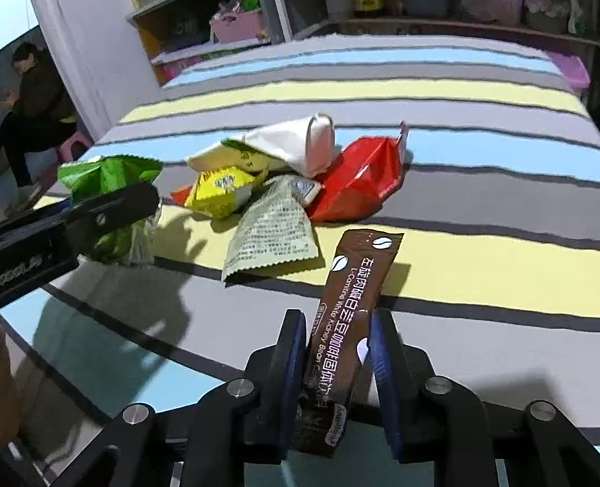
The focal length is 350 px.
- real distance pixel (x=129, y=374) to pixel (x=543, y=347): 19.5 cm
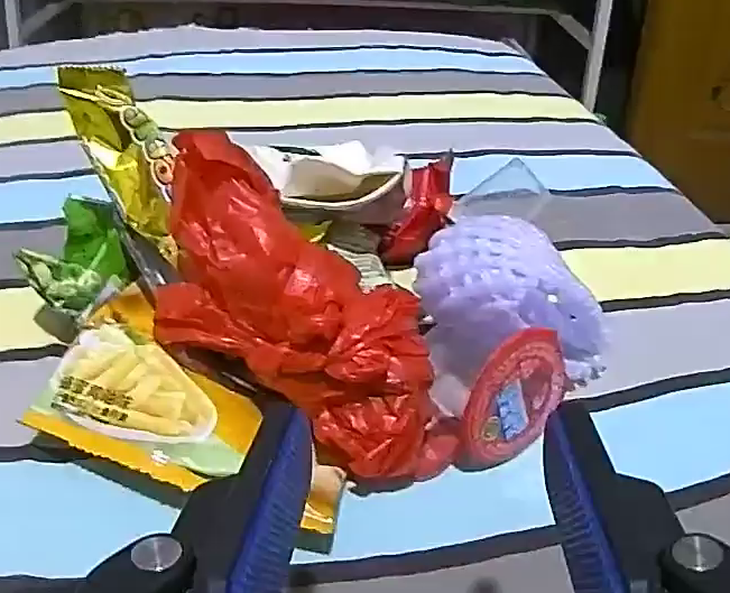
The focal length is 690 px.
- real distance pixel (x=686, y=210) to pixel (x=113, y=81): 30.9 cm
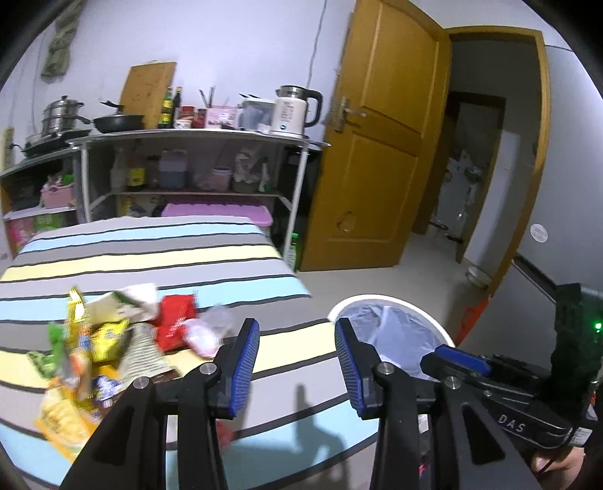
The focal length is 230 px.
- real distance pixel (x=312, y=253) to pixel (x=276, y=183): 46.7 cm
